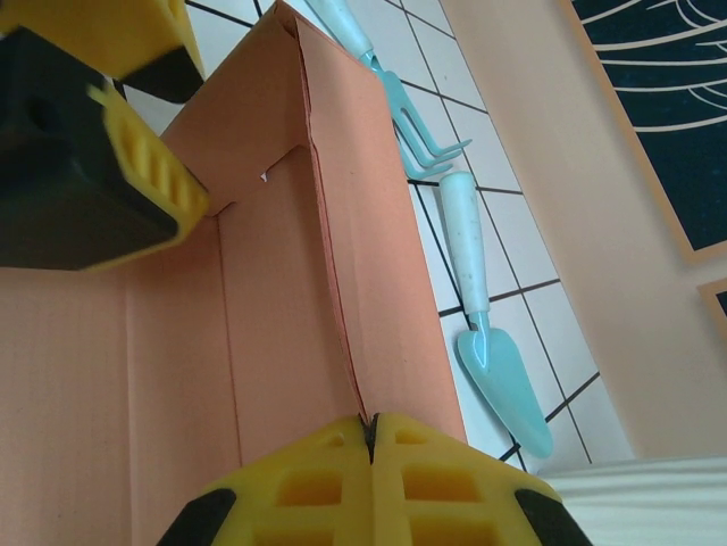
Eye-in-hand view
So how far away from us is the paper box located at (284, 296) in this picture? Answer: Its depth is about 16.0 cm.
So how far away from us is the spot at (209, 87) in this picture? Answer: Its depth is about 13.7 cm.
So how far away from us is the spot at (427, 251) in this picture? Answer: Its depth is about 31.3 cm.
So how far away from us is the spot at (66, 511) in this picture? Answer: Its depth is about 13.0 cm.
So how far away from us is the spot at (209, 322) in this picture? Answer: Its depth is about 18.2 cm.
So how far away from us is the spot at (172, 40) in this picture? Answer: Its depth is about 13.7 cm.
